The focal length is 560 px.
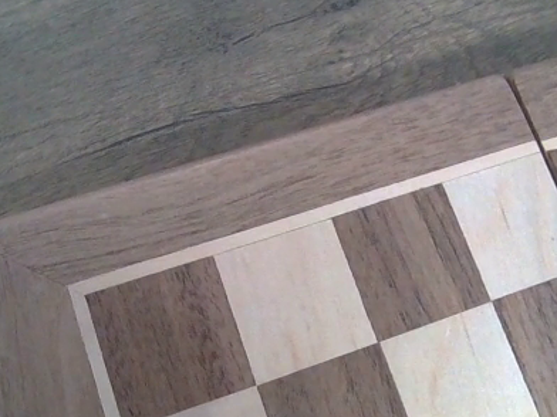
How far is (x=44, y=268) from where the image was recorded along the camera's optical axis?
11.9 centimetres

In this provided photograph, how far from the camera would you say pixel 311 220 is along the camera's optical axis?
13.3 centimetres

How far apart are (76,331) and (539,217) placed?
11.4 cm

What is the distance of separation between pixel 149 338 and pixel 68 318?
0.060ft

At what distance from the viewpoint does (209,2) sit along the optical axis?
0.176 metres

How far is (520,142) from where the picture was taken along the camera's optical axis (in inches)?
5.85

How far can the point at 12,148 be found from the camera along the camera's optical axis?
0.497ft

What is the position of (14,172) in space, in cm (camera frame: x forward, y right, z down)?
(15.0, -7.3, -1.0)

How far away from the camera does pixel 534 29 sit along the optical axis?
0.193m

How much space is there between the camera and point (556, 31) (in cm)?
19.4

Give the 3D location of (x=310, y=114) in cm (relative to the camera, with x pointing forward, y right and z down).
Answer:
(17.0, 0.9, -2.8)

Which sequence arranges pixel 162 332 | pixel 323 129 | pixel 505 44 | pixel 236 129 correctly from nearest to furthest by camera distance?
pixel 162 332 → pixel 323 129 → pixel 236 129 → pixel 505 44

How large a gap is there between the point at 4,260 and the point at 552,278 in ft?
0.422

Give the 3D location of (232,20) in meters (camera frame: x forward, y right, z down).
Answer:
(0.175, -0.015, -0.057)

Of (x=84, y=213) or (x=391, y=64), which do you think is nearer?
(x=84, y=213)

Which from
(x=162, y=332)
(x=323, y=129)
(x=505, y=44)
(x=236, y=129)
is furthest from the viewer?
(x=505, y=44)

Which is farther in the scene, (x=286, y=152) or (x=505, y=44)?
(x=505, y=44)

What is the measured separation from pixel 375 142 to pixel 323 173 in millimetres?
16

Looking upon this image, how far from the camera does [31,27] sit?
0.163m

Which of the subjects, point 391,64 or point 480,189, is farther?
point 391,64

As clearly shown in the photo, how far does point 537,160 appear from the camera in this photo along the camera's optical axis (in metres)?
0.148

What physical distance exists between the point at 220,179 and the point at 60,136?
0.055 meters

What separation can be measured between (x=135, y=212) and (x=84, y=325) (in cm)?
2.8
